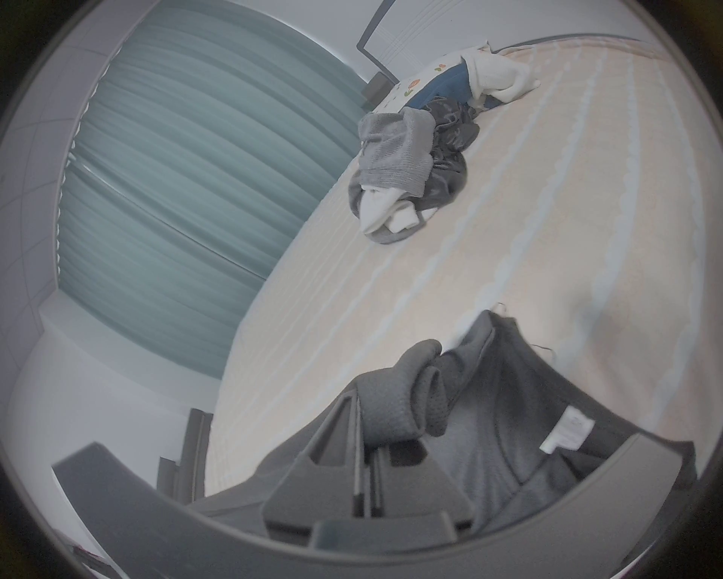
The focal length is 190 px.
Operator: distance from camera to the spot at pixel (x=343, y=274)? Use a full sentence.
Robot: Measured from the camera, the spot at pixel (x=343, y=274) is 14.6 inches away.
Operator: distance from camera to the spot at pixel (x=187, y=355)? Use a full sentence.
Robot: Measured from the camera, the spot at pixel (x=187, y=355) is 69.1 inches away.
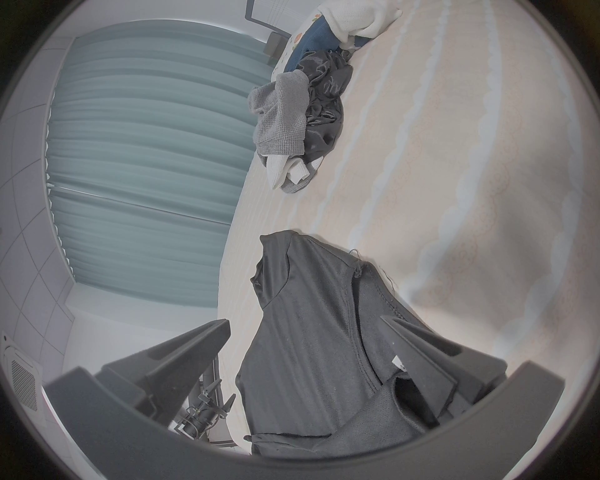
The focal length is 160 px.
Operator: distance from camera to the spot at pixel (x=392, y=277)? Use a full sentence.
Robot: Measured from the camera, the spot at pixel (x=392, y=277) is 4.8 inches away.
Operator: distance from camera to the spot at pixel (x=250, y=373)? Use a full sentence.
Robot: Measured from the camera, the spot at pixel (x=250, y=373) is 13.7 inches away.
